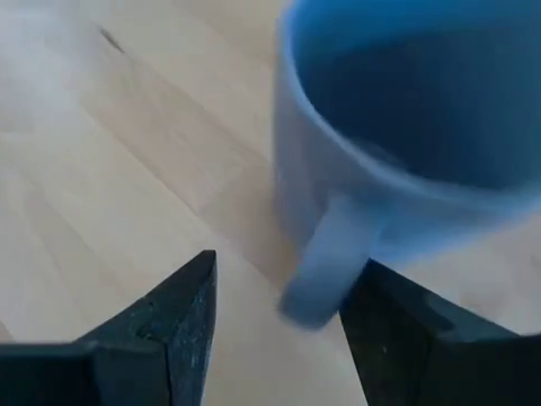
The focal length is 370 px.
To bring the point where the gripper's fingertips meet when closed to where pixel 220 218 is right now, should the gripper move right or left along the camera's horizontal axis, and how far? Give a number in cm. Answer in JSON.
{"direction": "left", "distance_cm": 2.6}

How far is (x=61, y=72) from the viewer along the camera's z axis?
0.205 m

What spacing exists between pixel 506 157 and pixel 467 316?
2.98 inches

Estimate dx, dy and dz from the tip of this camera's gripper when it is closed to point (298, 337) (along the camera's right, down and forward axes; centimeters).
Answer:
(1.0, 3.9, 4.7)

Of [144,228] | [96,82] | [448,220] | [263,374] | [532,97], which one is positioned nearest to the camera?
[448,220]

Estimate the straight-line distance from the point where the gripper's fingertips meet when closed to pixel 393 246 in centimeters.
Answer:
3.4

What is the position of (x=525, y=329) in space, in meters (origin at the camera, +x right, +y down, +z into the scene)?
(0.110, 0.055, 0.167)

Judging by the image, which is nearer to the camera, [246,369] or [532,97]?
[532,97]

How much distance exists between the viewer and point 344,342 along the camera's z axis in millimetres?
158

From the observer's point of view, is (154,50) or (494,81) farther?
(154,50)

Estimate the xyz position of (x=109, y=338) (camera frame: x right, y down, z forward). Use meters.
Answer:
(-0.025, 0.022, 0.056)

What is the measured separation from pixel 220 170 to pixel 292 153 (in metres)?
0.089

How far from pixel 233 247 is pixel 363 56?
0.097 meters

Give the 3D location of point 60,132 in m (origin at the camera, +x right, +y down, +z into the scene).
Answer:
(-0.114, -0.038, 0.189)

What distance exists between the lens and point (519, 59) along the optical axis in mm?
115

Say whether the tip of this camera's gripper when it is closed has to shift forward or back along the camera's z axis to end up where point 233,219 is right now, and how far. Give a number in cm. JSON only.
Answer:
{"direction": "forward", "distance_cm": 6.7}

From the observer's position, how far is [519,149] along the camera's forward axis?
11.8cm

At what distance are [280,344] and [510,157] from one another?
0.109 meters

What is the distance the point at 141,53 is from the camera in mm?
216

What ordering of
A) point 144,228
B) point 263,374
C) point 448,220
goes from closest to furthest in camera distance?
point 448,220, point 263,374, point 144,228

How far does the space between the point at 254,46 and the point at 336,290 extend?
181mm

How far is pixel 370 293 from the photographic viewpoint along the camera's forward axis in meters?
0.084

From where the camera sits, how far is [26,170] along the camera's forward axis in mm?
179

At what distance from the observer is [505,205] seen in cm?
8.3

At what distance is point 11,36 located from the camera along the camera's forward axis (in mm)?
214

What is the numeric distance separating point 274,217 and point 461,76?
95 millimetres
